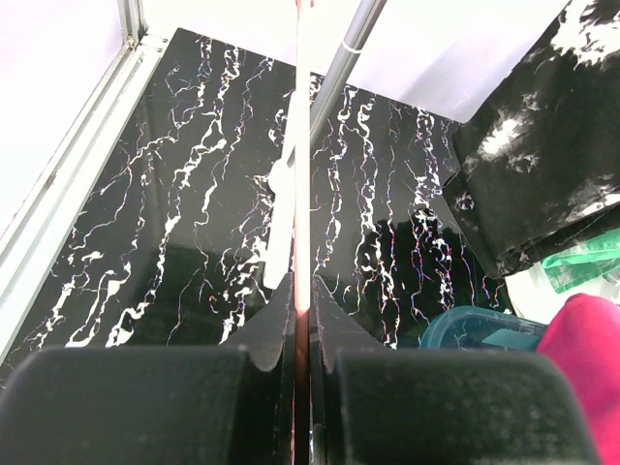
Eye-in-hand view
Which is further off, the spot at pixel (35, 277) or the spot at pixel (506, 345)?
[a] the spot at pixel (506, 345) [b] the spot at pixel (35, 277)
Answer: [a]
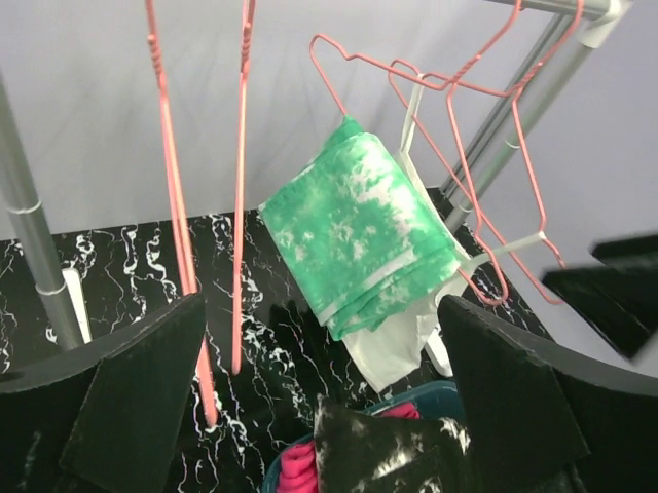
Which is further off, the spot at pixel (205, 184) or the spot at pixel (33, 183)?
[a] the spot at pixel (33, 183) [b] the spot at pixel (205, 184)
Answer: [b]
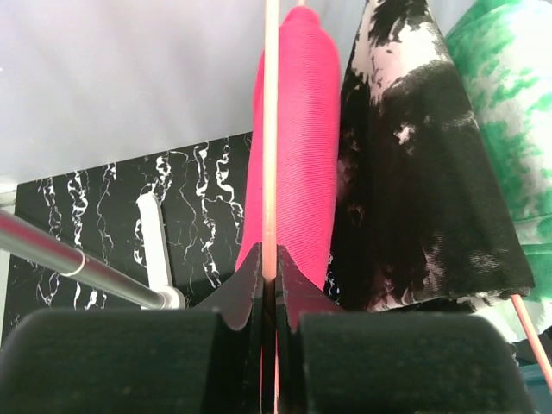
Which is further off, the spot at pixel (294, 138) or the spot at pixel (84, 67)?
[a] the spot at pixel (84, 67) [b] the spot at pixel (294, 138)
Answer: [a]
